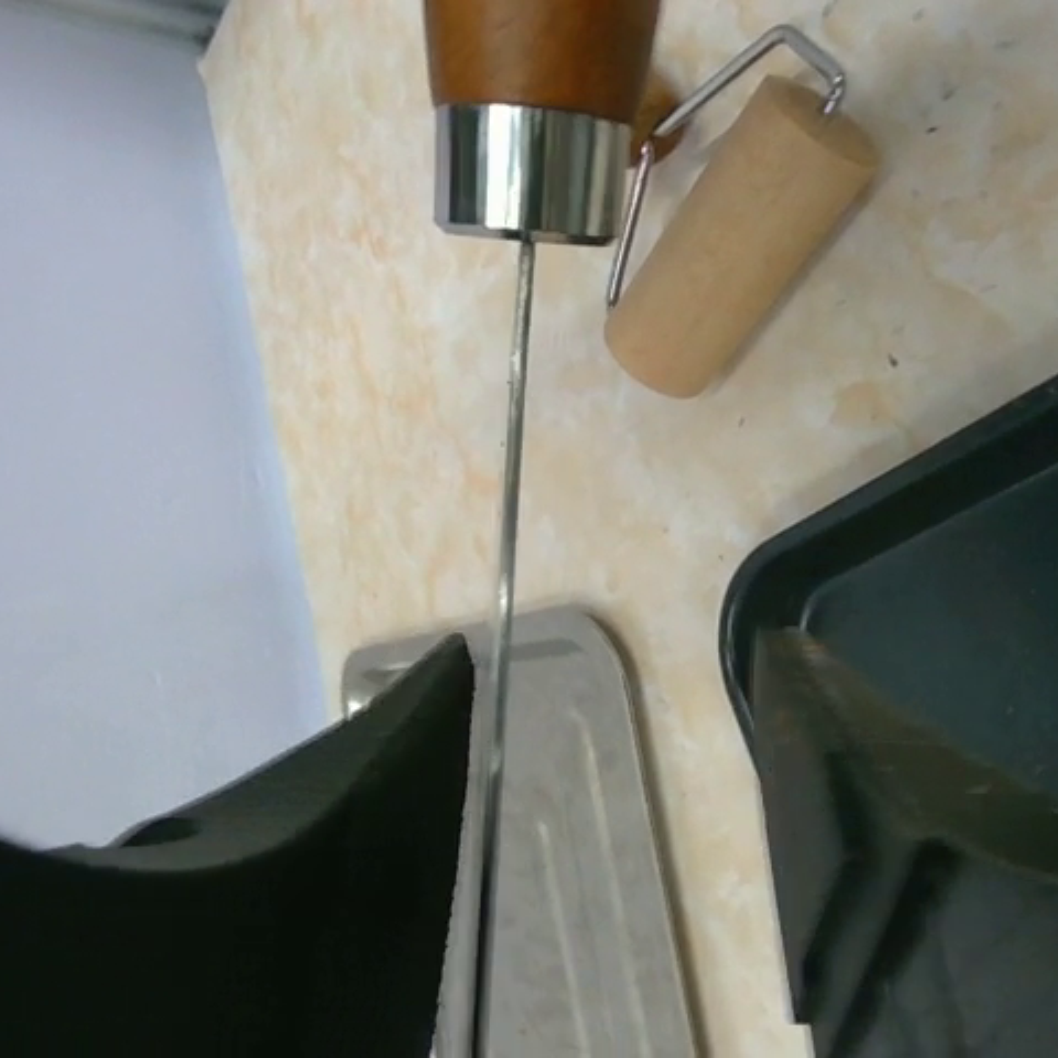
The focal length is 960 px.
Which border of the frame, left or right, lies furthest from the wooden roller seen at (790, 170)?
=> left
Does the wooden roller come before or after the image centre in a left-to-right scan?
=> after
